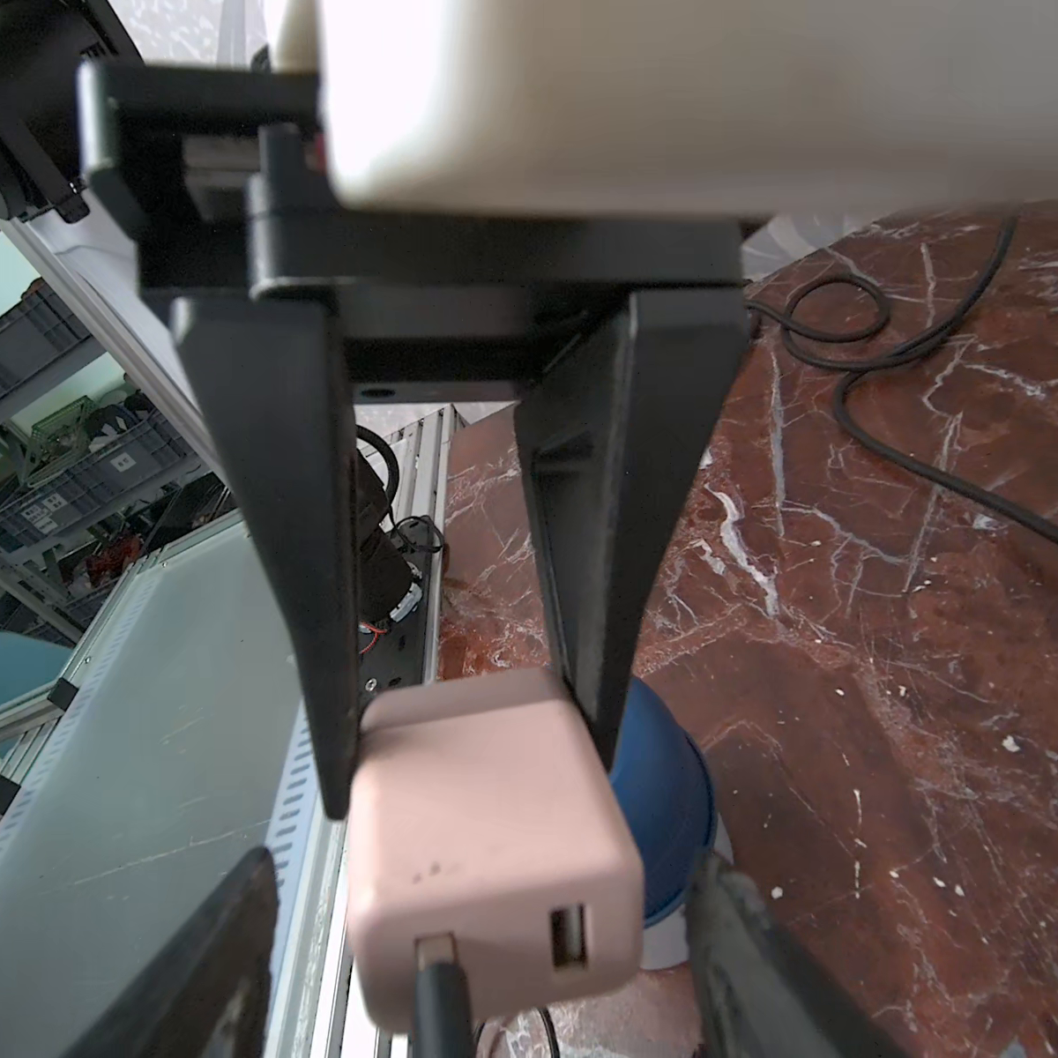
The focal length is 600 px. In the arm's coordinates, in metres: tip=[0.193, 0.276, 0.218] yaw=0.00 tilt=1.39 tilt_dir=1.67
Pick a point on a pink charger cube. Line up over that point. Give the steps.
Pink charger cube: at (473, 824)
Spot straight below the gripper: (480, 872)
Gap right in the picture: about 0.006 m
Gap up in the picture: about -0.001 m
Picture right, in the arm's axes = (cos(yaw), sin(yaw)) = (cos(0.00), sin(0.00)) = (1.000, 0.000)
Picture up, in the arm's axes = (-sin(yaw), cos(yaw)) = (0.000, 1.000)
Move = gap right * picture right + gap up * picture up = 0.006 * (1.000, 0.000) + (-0.001) * (0.000, 1.000) = (0.006, -0.001) m
Target = tip + move = (0.193, 0.276) + (0.006, -0.001) = (0.199, 0.275) m
Length of the move = sqrt(0.006^2 + (-0.001)^2) = 0.006 m
Lined up already (within 0.02 m)? 0.006 < 0.02, so yes
